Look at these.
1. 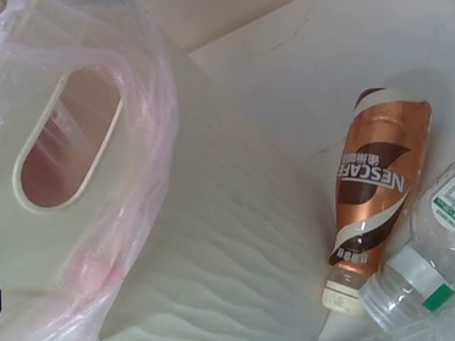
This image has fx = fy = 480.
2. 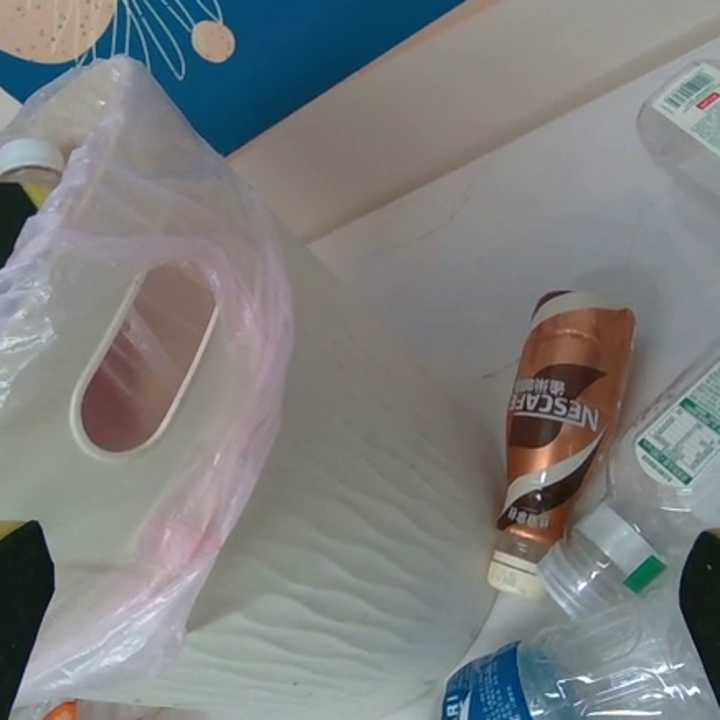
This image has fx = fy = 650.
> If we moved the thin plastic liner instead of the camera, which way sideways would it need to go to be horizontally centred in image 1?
Right
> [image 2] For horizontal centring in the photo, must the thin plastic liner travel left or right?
Right
